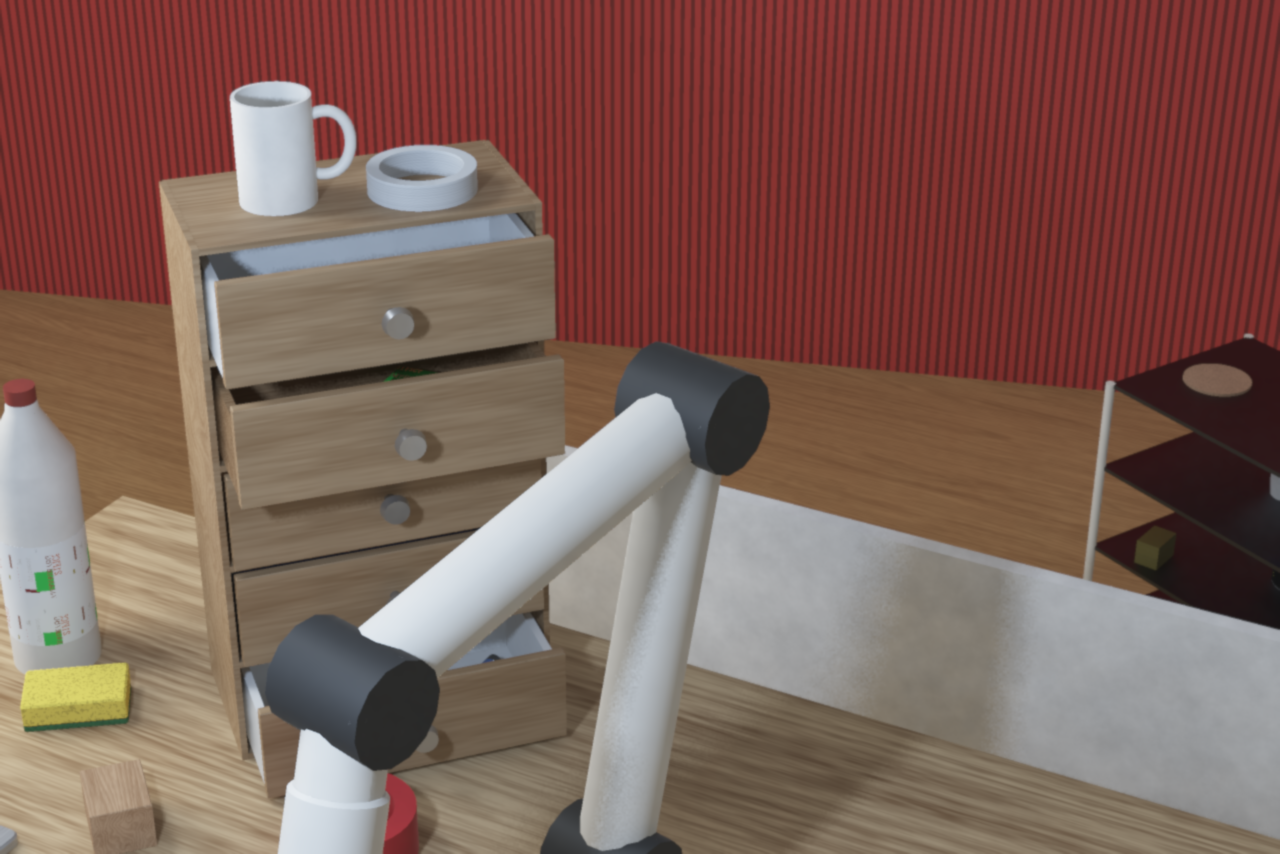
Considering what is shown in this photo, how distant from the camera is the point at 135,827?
1978mm

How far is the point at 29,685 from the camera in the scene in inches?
85.23

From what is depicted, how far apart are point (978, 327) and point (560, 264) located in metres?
0.885

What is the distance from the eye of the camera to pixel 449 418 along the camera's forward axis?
1919mm

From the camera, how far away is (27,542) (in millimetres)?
2151

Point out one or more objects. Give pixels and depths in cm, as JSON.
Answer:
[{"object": "block", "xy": [118, 808], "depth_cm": 196.8}, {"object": "mug", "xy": [281, 147], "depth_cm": 189.6}]

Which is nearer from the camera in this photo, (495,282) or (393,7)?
(495,282)

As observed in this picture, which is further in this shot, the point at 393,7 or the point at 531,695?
the point at 393,7

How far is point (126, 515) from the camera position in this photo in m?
2.515

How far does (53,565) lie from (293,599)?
29.3 centimetres

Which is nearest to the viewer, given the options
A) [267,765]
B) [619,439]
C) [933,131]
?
[619,439]

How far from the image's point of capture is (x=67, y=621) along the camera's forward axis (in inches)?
86.79

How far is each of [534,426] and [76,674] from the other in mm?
574

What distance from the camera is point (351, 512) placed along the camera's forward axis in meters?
2.013

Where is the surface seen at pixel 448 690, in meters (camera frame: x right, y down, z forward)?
(-0.179, 0.247, 2.060)

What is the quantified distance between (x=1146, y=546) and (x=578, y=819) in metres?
1.566

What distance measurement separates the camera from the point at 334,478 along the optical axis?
190.6cm

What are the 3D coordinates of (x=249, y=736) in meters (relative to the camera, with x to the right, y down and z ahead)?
(-0.376, 0.298, 2.119)
